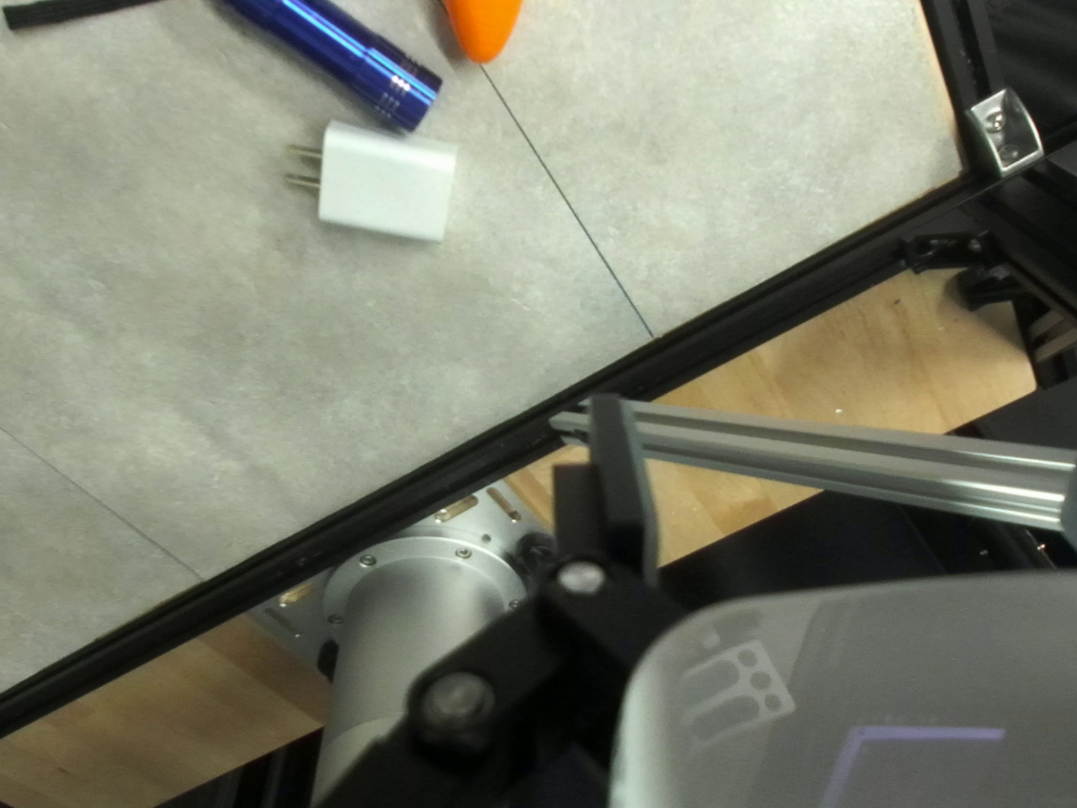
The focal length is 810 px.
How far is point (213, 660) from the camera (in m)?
0.516
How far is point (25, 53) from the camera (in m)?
0.312
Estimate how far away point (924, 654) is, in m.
0.075
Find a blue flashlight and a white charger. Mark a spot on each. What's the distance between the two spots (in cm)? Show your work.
Blue flashlight: pixel (382, 74), depth ≈ 30.6 cm
White charger: pixel (382, 183), depth ≈ 32.5 cm
Gap in the image plane ≈ 3.7 cm
Depth gap = 32.5 − 30.6 = 1.9 cm
Straight-line distance = √(gap in the image plane² + depth gap²) = √(3.7² + 1.9²) = 4.2 cm
